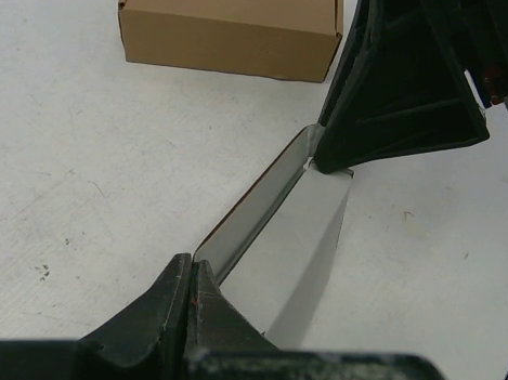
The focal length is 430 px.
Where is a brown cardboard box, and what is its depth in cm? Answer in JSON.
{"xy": [223, 13], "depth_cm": 33.8}
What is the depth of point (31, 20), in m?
0.399
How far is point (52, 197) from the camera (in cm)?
31.0
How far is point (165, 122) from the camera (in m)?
0.347
